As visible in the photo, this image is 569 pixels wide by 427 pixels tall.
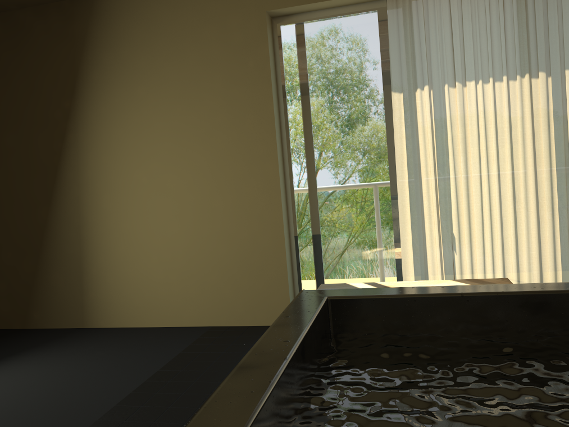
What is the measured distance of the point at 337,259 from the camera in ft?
12.4

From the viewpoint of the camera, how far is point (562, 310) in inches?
48.9

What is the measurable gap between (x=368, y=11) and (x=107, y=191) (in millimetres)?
2442

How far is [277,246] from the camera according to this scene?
371 centimetres

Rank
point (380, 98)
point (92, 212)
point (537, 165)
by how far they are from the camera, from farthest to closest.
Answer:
point (92, 212) → point (380, 98) → point (537, 165)

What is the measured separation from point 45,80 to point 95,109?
20.4 inches

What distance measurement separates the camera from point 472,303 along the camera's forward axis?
50.9 inches

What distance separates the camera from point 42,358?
346cm

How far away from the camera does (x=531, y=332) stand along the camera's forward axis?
4.14 feet

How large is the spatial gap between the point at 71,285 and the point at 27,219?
2.20 feet

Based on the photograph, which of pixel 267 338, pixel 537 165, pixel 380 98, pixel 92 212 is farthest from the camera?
pixel 92 212

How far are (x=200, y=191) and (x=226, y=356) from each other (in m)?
1.28

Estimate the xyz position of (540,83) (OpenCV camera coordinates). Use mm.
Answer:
(1645, -835, 3182)

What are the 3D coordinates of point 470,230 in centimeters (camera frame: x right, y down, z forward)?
(125, 11, 334)

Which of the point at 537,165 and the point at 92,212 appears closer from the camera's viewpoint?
the point at 537,165

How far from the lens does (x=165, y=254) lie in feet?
12.9

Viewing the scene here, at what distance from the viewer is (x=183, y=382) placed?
281cm

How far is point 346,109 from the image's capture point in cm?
367

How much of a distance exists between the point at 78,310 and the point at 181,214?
1249mm

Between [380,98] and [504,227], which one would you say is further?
[380,98]

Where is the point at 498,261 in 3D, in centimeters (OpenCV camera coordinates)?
(142, 32, 332)

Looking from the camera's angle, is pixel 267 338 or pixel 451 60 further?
pixel 451 60

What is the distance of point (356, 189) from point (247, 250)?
0.94 m
